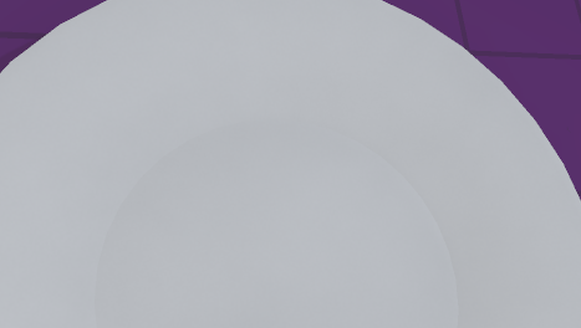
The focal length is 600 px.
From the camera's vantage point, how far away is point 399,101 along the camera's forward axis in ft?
0.61

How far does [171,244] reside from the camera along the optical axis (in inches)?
6.28

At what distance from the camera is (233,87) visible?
176mm

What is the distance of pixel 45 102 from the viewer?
0.15 meters

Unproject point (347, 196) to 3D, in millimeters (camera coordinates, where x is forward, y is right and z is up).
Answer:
(177, 17, -10)

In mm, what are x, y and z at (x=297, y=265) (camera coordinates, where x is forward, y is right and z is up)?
(166, 2, -28)

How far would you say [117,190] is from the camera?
0.16 m

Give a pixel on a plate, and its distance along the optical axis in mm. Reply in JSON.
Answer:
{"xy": [249, 250], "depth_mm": 164}

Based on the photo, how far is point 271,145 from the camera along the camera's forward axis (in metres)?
0.18

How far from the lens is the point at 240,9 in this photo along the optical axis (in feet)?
0.57

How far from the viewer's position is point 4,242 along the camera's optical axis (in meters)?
0.14
